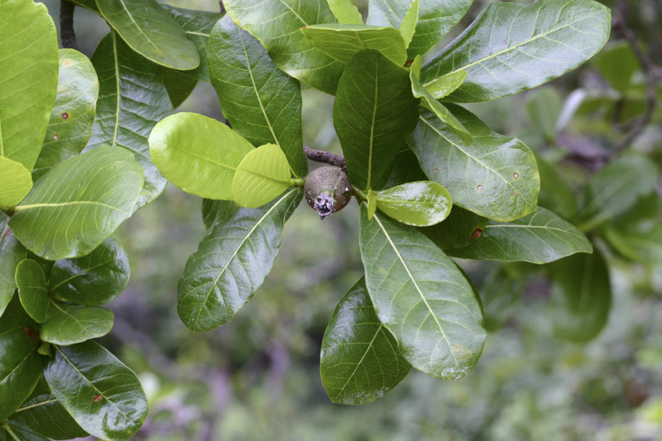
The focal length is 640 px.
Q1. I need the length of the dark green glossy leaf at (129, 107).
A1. 4 inches.

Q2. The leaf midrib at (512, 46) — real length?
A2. 4 inches.

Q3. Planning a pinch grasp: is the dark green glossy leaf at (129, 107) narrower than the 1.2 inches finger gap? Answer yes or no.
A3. No.

